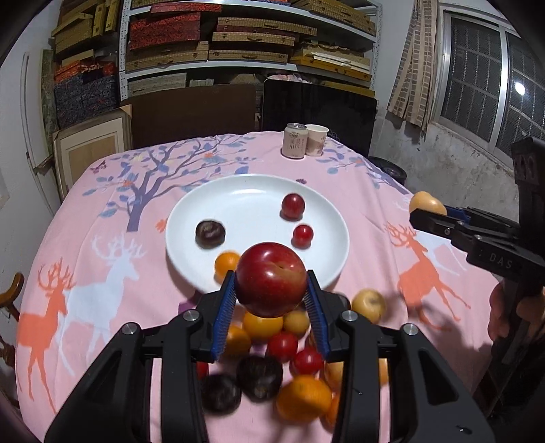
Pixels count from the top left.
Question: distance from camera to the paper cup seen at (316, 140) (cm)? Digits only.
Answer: 55

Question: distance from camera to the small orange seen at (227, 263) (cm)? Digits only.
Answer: 22

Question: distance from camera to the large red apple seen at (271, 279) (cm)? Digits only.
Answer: 9

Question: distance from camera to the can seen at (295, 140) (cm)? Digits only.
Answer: 52

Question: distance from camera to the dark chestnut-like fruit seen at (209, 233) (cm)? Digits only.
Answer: 27

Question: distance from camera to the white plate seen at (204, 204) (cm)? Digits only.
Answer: 33

